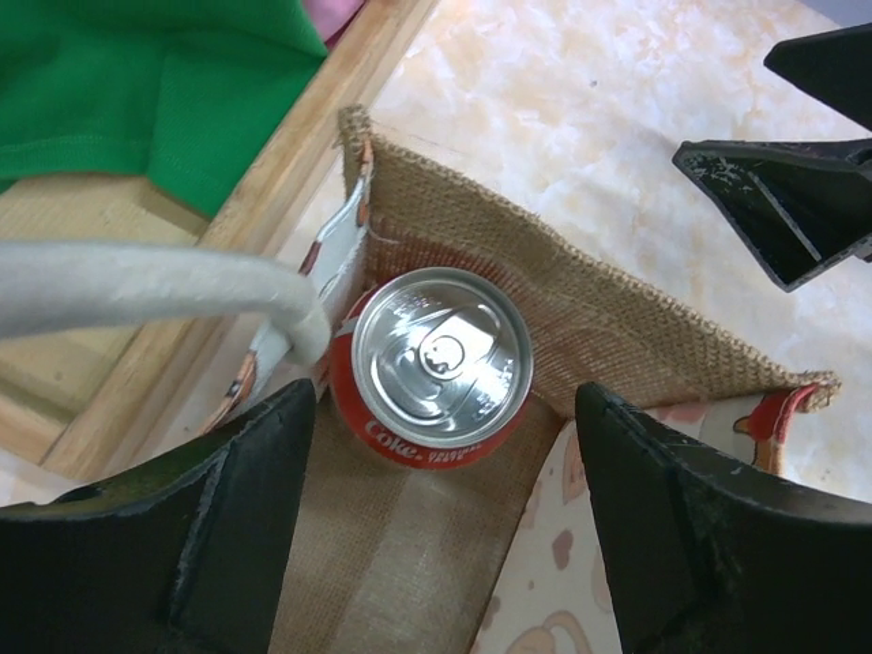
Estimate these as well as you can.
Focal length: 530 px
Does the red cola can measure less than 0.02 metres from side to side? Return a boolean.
false

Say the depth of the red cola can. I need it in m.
0.152 metres

